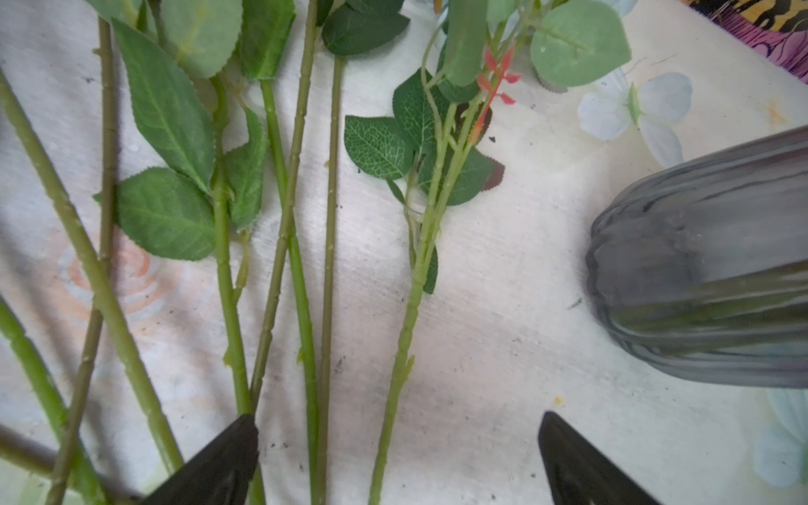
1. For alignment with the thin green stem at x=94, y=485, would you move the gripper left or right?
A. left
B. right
A
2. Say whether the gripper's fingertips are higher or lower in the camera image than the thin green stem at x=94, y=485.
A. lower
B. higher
B
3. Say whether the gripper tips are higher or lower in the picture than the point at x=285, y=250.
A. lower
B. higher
A
